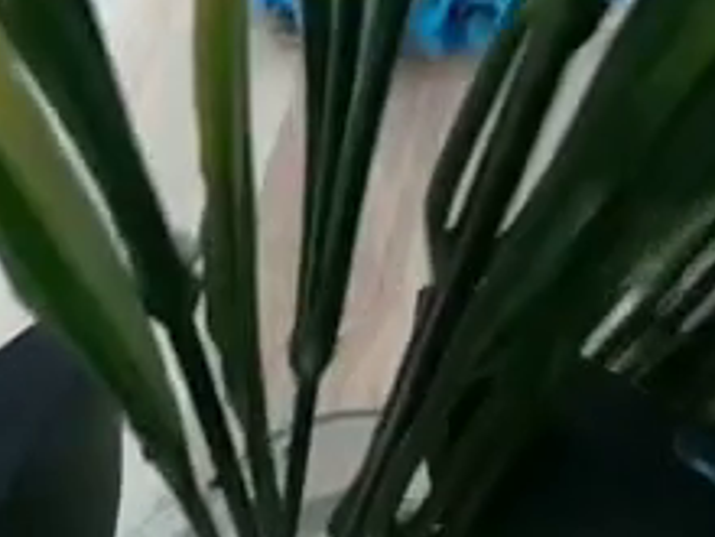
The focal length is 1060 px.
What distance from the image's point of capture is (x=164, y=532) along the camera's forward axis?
250mm

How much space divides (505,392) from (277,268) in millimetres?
203

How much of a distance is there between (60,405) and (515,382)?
0.04 m

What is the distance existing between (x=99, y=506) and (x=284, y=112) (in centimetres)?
23.1

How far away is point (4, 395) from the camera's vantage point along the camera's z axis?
7.8cm

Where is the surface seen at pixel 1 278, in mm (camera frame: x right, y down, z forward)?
(-93, 3, 265)

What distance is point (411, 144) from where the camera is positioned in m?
0.32

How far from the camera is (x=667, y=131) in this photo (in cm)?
7.8

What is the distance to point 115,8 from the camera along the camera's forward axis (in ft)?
1.03

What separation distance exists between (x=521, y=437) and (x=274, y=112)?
23.7 centimetres

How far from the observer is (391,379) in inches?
11.21

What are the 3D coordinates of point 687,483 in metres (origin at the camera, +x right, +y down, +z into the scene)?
(0.020, 0.013, 0.072)

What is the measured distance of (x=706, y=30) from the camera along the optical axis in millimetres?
74

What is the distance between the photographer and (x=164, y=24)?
316mm

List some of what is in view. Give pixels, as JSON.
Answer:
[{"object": "green stems", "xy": [229, 115]}]
